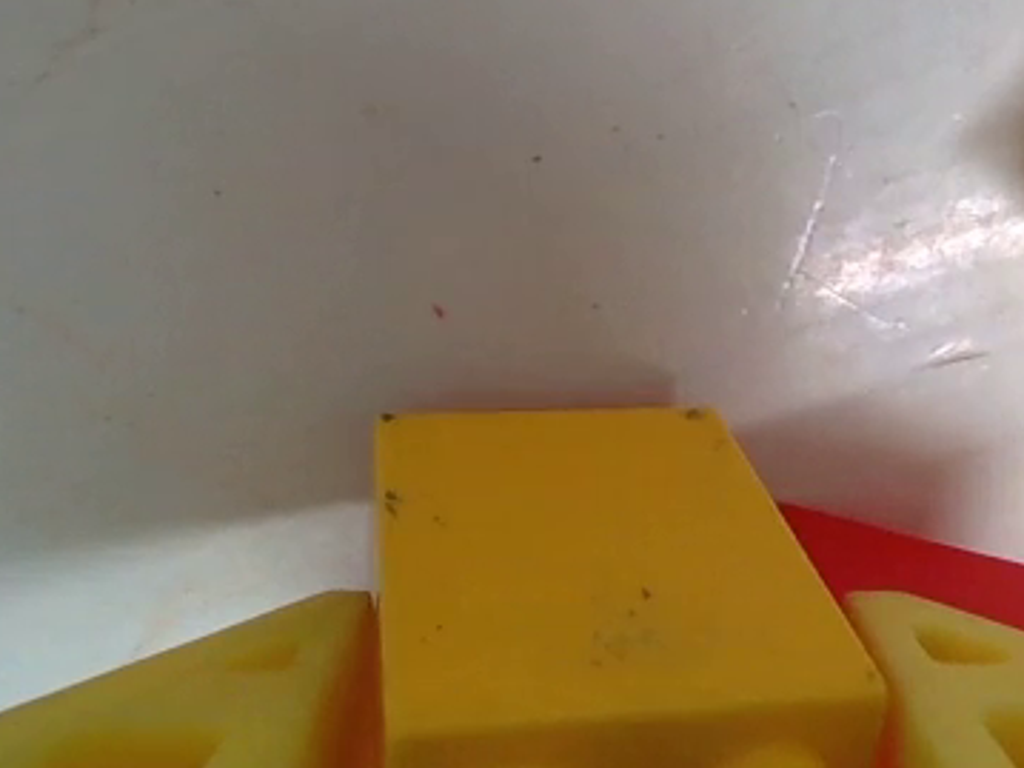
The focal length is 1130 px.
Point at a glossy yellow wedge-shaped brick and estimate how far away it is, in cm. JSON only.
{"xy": [591, 538], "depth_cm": 8.3}
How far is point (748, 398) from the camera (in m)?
0.110
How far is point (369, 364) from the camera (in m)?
0.102
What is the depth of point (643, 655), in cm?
7.1
